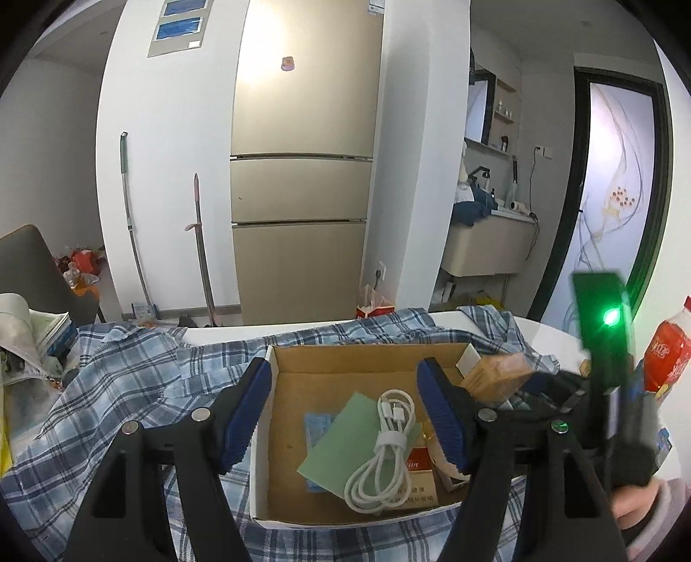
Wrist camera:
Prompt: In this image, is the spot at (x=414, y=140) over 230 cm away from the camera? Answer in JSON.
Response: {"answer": false}

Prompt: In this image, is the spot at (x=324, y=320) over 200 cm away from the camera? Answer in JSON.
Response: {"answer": false}

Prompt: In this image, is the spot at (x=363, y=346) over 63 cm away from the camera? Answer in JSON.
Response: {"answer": false}

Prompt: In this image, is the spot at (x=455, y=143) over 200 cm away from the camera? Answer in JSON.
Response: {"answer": false}

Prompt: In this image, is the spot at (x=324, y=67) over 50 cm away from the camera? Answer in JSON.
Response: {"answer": true}

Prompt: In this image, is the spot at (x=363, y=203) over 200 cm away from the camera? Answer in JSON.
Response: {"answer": false}

